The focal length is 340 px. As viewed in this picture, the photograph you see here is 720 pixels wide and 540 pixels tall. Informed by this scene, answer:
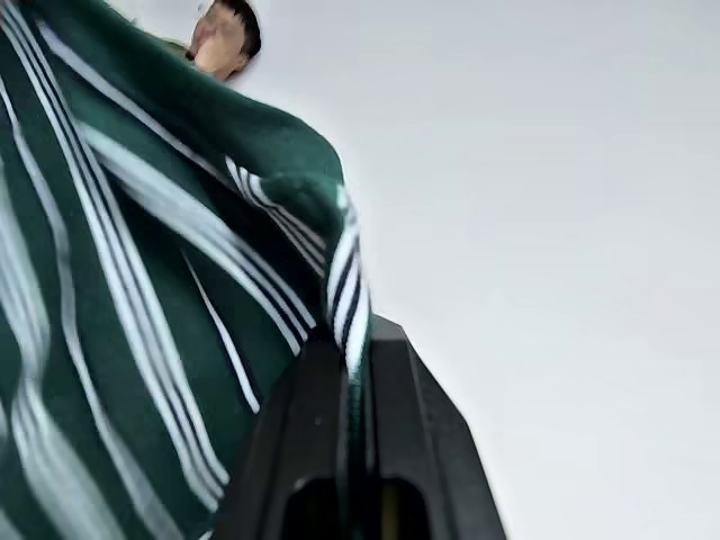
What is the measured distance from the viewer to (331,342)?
72mm

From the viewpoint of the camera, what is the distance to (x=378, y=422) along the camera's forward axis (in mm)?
60

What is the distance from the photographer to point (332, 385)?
64mm

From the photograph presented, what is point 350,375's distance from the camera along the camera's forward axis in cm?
6.6
